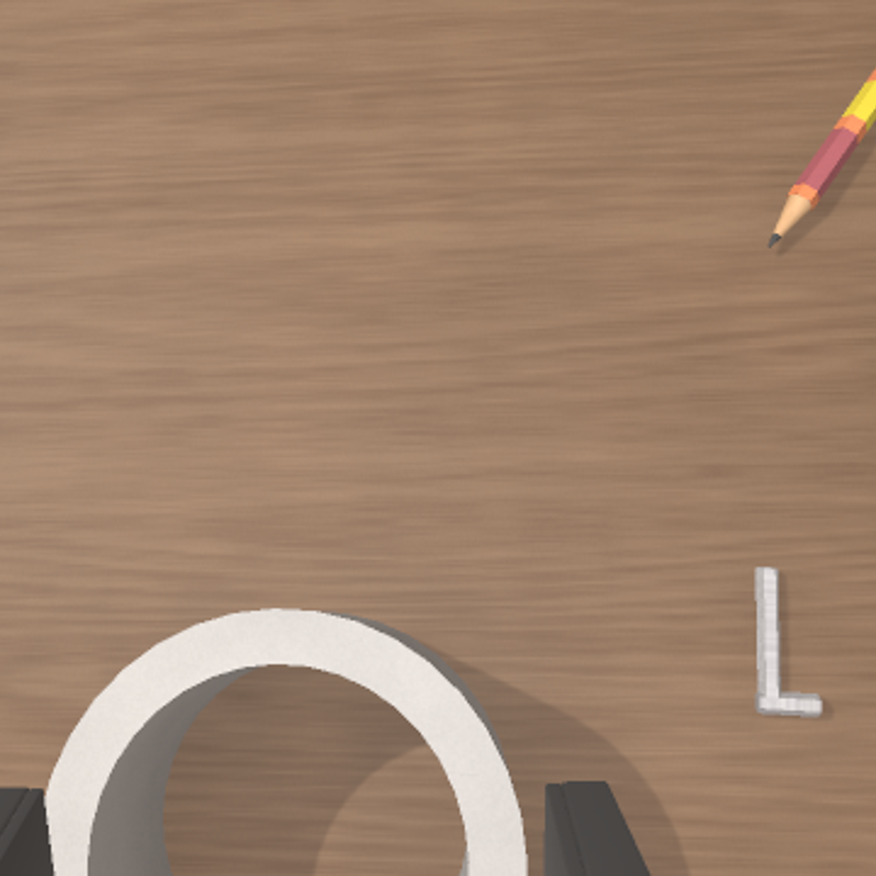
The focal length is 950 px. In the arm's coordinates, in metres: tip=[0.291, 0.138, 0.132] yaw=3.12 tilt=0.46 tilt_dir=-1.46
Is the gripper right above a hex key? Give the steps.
Hex key: at (772, 655)
Where the gripper would land: (368, 743)
Offset right in the picture: about 0.098 m
Offset up in the picture: about 0.021 m
Picture right, in the arm's axes = (cos(yaw), sin(yaw)) = (cos(3.12), sin(3.12)) = (-1.000, 0.022)
Picture up, in the arm's axes = (-sin(yaw), cos(yaw)) = (-0.022, -1.000)
Move = offset right * picture right + offset up * picture up = 0.098 * (-1.000, 0.022) + 0.021 * (-0.022, -1.000) = (-0.098, -0.019) m
Goal = tip + move = (0.291, 0.138) + (-0.098, -0.019) = (0.193, 0.119) m
Length of the move = sqrt((-0.098)^2 + (-0.019)^2) = 0.100 m
Lined up (within 0.02 m)? 0.100 >= 0.02, so no
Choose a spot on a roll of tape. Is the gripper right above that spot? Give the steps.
Roll of tape: at (149, 733)
Where the gripper would land: (368, 743)
Offset right in the picture: about -0.044 m
Offset up in the picture: about 0.007 m
Picture right, in the arm's axes = (cos(yaw), sin(yaw)) = (cos(3.12), sin(3.12)) = (-1.000, 0.022)
Picture up, in the arm's axes = (-sin(yaw), cos(yaw)) = (-0.022, -1.000)
Move = offset right * picture right + offset up * picture up = -0.044 * (-1.000, 0.022) + 0.007 * (-0.022, -1.000) = (0.044, -0.008) m
Goal = tip + move = (0.291, 0.138) + (0.044, -0.008) = (0.335, 0.130) m
Length of the move = sqrt(0.044^2 + (-0.008)^2) = 0.045 m
Lined up (within 0.02 m)? 0.045 >= 0.02, so no
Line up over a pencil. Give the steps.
Pencil: at (862, 113)
Where the gripper would land: (368, 743)
Offset right in the picture: about 0.132 m
Offset up in the picture: about 0.159 m
Picture right, in the arm's axes = (cos(yaw), sin(yaw)) = (cos(3.12), sin(3.12)) = (-1.000, 0.022)
Picture up, in the arm's axes = (-sin(yaw), cos(yaw)) = (-0.022, -1.000)
Move = offset right * picture right + offset up * picture up = 0.132 * (-1.000, 0.022) + 0.159 * (-0.022, -1.000) = (-0.135, -0.156) m
Goal = tip + move = (0.291, 0.138) + (-0.135, -0.156) = (0.156, -0.018) m
Length of the move = sqrt((-0.135)^2 + (-0.156)^2) = 0.206 m
Lined up to begin with (within 0.02 m)? 0.206 >= 0.02, so no
